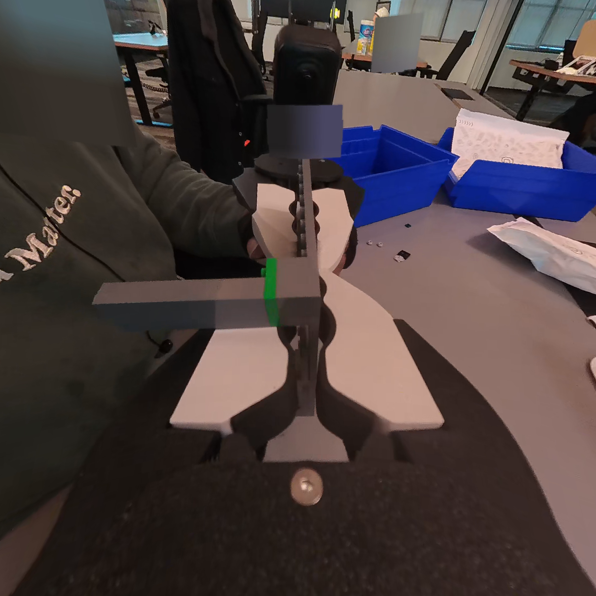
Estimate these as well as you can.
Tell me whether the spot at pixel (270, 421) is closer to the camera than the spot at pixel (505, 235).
Yes.
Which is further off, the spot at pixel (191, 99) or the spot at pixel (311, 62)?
The spot at pixel (191, 99).
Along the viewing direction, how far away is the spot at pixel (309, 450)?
~24 centimeters.
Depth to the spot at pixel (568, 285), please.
~42 centimeters.
